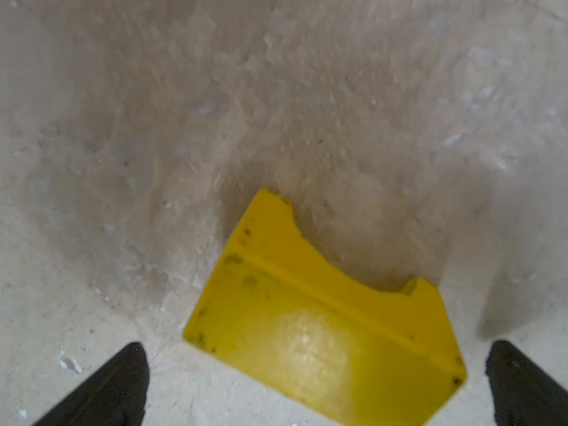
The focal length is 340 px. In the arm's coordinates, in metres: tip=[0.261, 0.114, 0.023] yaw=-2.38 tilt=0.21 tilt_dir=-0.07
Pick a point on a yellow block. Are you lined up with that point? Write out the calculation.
Yellow block: pixel (356, 349)
Going straight down, the gripper lands at: (312, 363)
Offset right in the image ~ 0.012 m
Offset up in the image ~ 0.018 m
Image right, in the arm's axes = (cos(yaw), sin(yaw)) = (cos(-2.38), sin(-2.38)) = (-0.724, -0.690)
Image up, in the arm's axes = (-sin(yaw), cos(yaw)) = (0.690, -0.724)
Move = offset right * image right + offset up * image up = 0.012 * (-0.724, -0.690) + 0.018 * (0.690, -0.724) = (0.004, -0.021) m
New position = tip + move = (0.261, 0.114) + (0.004, -0.021) = (0.265, 0.093) m
Distance to move = sqrt(0.004**2 + (-0.021)**2) = 0.021 m
Lined up (within 0.02 m)? 0.021 >= 0.02, so no
